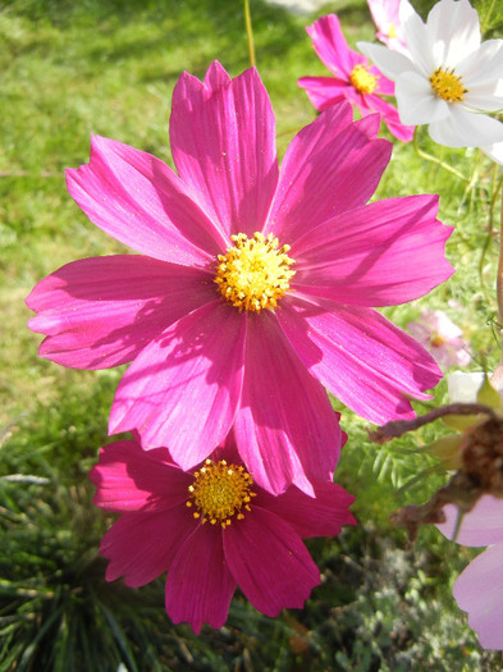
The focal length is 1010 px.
Could you estimate how far the flower disc floret located at (255, 272) is from the camera?
20.3 centimetres
Please tell me the depth of the pink petal located at (111, 307) as seen from the camera.
19.4 centimetres
Find the depth of the large pink cosmos flower located at (242, 282).
20.4 centimetres
What's the z-distance of the smaller pink cosmos flower located at (211, 530) from the camera?
22.6 centimetres
Give the 3D distance separating the pink petal located at (111, 307) and the smaller pink cosmos flower located at (211, 530).
6.1 centimetres
